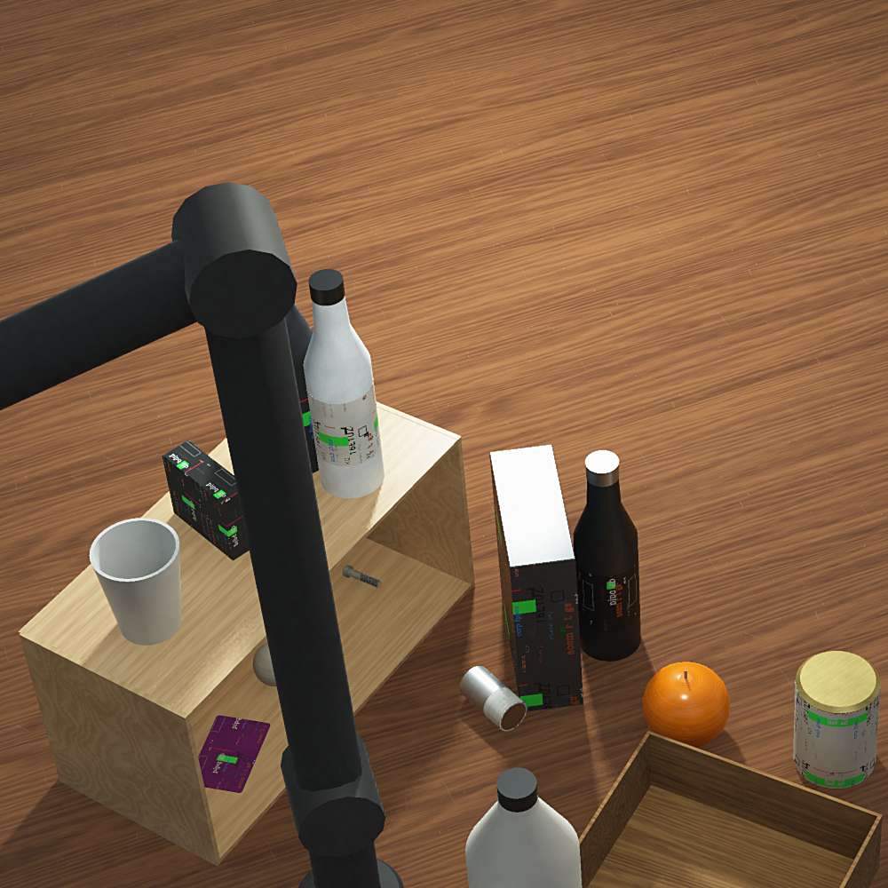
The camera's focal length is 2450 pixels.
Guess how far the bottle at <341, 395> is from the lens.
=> Roughly 2.2 m.
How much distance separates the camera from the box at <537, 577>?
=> Roughly 2.2 m.
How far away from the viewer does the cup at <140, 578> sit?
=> Roughly 2.1 m.
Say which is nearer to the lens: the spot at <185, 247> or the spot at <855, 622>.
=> The spot at <185, 247>.
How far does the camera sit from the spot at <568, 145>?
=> Roughly 3.0 m.
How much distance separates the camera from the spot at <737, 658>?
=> Roughly 2.3 m.
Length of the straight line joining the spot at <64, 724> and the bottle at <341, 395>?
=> Roughly 0.4 m.
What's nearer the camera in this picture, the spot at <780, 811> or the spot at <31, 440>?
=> The spot at <780, 811>.
